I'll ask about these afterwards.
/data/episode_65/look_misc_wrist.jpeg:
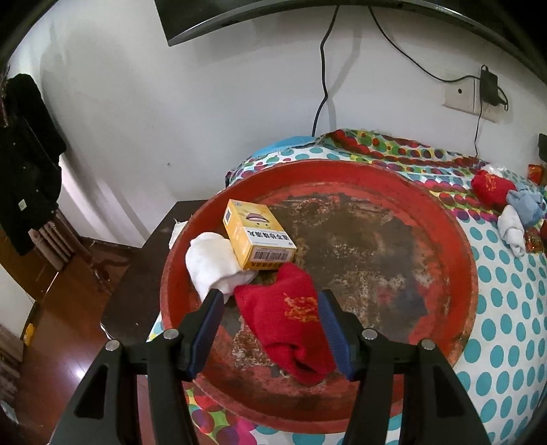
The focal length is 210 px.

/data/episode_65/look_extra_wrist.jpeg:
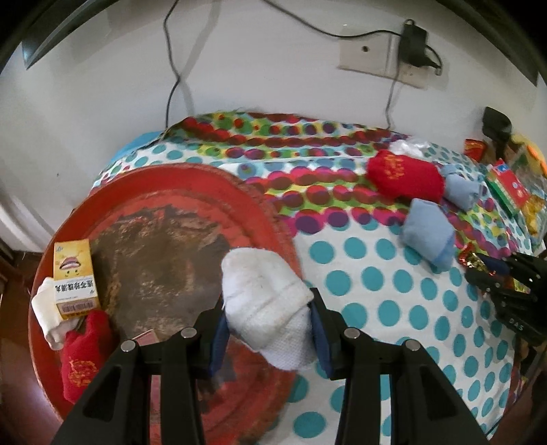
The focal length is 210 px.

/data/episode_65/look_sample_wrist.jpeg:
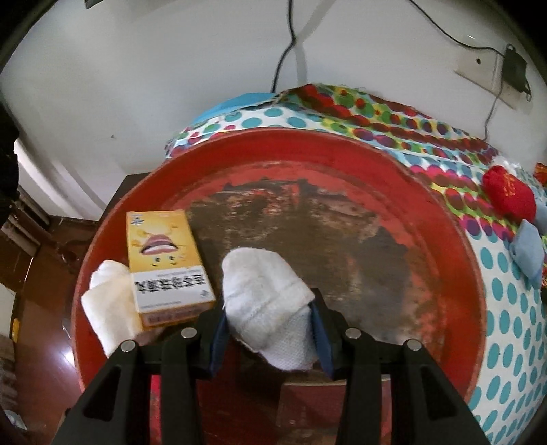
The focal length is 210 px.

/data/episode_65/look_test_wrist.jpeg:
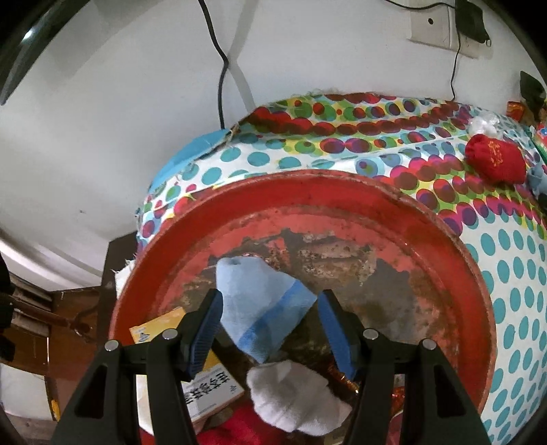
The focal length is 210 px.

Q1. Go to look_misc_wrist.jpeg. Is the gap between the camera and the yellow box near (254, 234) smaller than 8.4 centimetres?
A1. No

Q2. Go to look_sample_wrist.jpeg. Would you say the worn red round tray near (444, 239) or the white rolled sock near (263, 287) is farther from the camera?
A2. The worn red round tray

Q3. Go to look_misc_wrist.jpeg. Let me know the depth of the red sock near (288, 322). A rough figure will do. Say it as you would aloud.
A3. Twelve centimetres

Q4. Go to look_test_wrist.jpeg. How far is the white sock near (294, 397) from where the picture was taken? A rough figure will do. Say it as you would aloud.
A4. Ten centimetres

